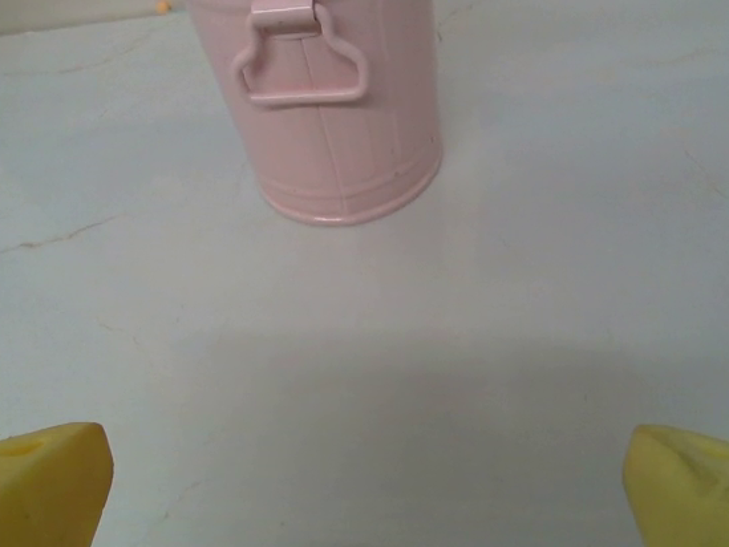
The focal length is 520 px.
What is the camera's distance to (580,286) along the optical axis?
19.3 centimetres

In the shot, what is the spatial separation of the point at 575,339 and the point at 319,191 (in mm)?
113

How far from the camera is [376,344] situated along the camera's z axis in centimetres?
19.1

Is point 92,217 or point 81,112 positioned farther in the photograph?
point 81,112

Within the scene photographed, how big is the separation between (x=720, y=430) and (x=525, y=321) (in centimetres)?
6.5

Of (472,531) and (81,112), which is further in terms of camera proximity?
(81,112)

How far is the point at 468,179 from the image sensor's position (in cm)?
23.5

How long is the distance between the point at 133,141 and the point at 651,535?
0.300 m

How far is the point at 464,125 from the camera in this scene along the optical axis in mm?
259

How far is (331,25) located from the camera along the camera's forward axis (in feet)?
0.508

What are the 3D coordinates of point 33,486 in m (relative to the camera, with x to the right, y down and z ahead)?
(-0.048, 0.031, 0.075)

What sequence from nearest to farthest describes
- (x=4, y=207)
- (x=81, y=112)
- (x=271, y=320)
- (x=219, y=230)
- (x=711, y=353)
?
(x=711, y=353) → (x=271, y=320) → (x=219, y=230) → (x=4, y=207) → (x=81, y=112)

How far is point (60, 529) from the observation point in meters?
0.081

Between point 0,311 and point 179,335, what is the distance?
9.2cm

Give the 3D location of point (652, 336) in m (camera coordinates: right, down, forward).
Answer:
(0.098, 0.021, 0.177)

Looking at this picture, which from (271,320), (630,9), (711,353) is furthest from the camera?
(630,9)

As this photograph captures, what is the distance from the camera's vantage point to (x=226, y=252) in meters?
0.231

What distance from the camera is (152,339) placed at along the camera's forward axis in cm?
20.8

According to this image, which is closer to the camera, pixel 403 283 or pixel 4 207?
pixel 403 283

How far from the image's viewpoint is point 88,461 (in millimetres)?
88

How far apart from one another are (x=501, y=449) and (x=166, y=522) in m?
0.108

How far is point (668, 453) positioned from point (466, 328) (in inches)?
4.27

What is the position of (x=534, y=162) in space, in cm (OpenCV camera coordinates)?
(7.7, -5.0, 23.6)
